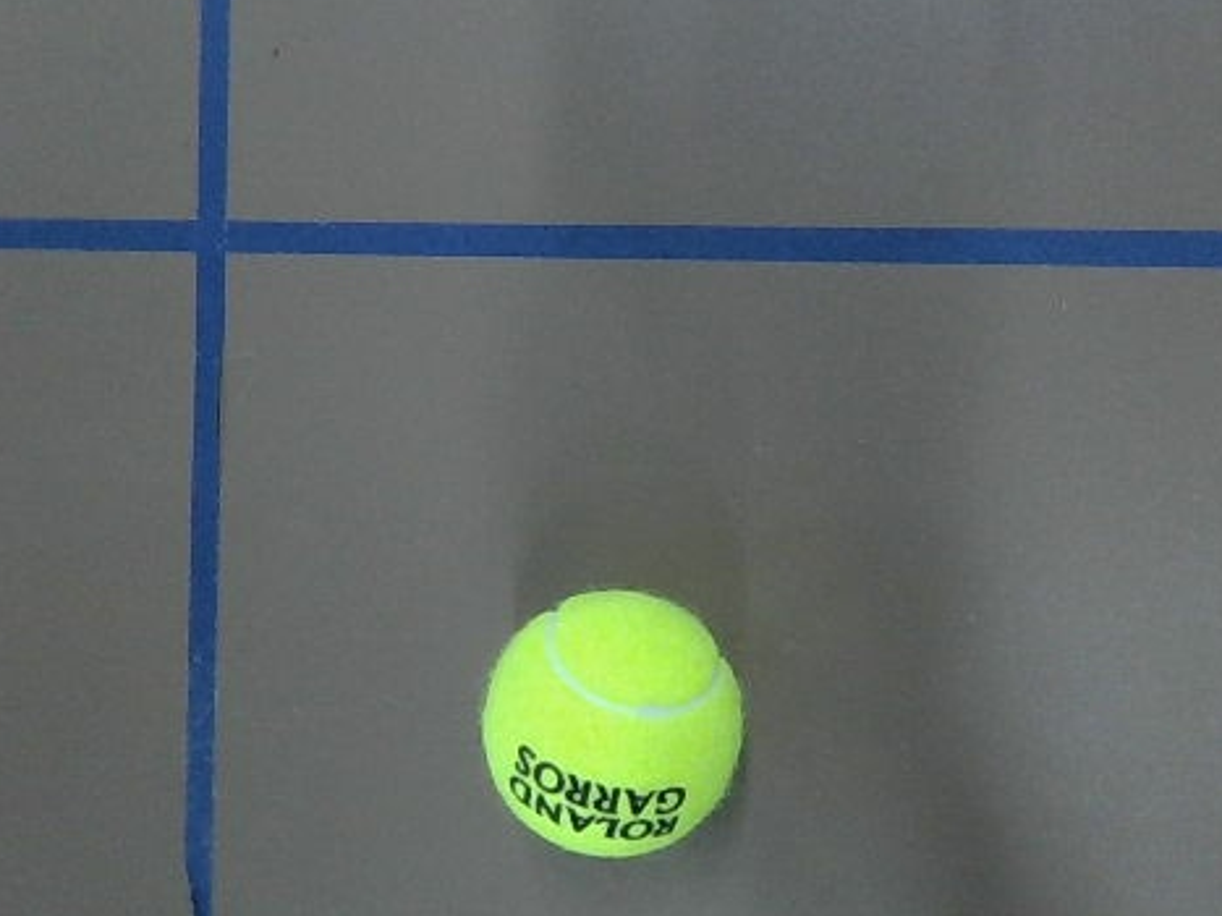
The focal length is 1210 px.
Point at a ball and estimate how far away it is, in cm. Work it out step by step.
Location: (611, 723)
Endpoints: (612, 590), (612, 857)
Size in pixels = 857 - 590 = 267 px
True size ≈ 6.7 cm
Depth = focal length * true size / size in pixels = 1210 * 6.7 / 267 = 30.4 cm
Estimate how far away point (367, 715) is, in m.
0.378
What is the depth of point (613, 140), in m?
0.359
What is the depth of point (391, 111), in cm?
37.1
